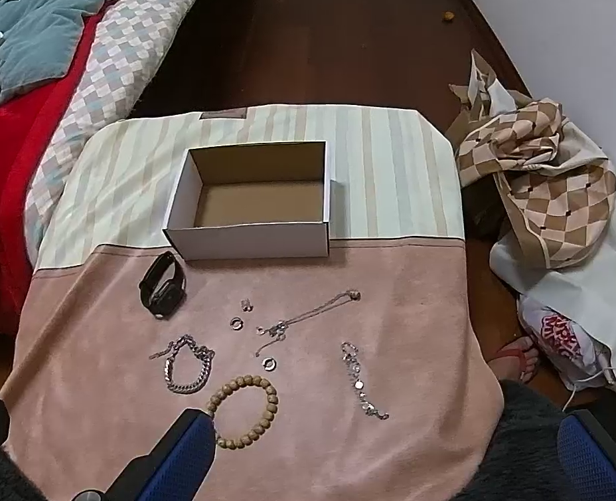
Compute the depth of point (571, 424) in camera coordinates.
9 cm.
Who's farther from the camera here, point (281, 6) or point (129, 234)?
Point (281, 6).
Depth ordering question: point (420, 24) in front of point (224, 285) relative to the camera? Reply YES or NO.
NO.
